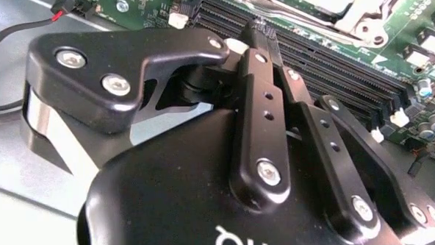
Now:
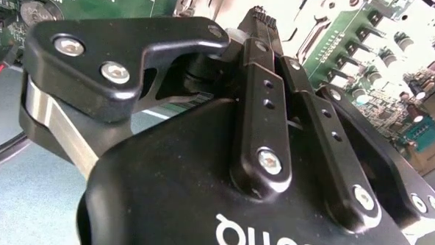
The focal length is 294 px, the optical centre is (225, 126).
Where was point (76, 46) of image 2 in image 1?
moved
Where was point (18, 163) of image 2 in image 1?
hidden
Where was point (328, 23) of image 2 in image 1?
out of view
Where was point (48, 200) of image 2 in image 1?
hidden
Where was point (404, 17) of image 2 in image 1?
out of view
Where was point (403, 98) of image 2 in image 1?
out of view
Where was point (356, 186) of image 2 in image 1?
on the gripper
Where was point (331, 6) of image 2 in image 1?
out of view
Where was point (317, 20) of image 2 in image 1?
out of view
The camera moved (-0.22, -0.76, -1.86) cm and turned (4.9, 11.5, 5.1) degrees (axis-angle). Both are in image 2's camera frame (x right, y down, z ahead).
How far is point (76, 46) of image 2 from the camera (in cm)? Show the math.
Same point in image 1: it moved, so can't triangulate
Estimated depth ~ 6.9 cm
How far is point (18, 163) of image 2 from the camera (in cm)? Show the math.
Same point in image 1: hidden, so can't triangulate
Estimated depth ~ 15.1 cm
